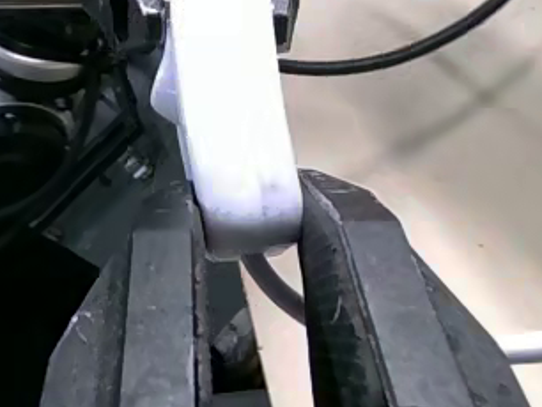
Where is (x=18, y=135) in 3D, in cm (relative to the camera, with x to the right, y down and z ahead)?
(-12.9, -3.4, 34.3)

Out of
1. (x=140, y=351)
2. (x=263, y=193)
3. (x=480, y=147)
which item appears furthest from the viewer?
(x=480, y=147)

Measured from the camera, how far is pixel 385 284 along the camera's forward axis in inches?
2.88

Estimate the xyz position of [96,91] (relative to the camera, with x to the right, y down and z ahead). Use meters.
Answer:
(-0.090, -0.058, 0.351)

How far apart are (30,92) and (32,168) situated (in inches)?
2.03

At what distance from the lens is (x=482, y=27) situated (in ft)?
1.021

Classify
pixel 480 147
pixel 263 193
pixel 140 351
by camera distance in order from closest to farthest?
pixel 140 351
pixel 263 193
pixel 480 147

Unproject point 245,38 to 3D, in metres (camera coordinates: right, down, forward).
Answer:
(-0.003, -0.023, 0.094)

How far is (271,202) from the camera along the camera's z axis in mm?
89

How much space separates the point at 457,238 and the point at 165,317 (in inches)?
8.66

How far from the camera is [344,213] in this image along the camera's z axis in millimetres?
81

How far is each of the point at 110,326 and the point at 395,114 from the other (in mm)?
266

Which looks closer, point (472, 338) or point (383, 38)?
point (472, 338)

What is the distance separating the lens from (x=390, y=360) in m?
0.066

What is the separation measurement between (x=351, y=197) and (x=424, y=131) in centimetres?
22.9

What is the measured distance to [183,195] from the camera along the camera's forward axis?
85 mm

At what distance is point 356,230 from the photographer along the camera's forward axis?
3.10 inches

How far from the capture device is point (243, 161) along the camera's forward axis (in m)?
0.089

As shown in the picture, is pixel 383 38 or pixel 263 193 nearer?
pixel 263 193

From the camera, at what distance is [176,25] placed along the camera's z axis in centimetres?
9.6

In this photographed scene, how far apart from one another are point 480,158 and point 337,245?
0.719 feet

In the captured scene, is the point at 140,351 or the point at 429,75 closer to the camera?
the point at 140,351

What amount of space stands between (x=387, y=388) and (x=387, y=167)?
25.1 centimetres
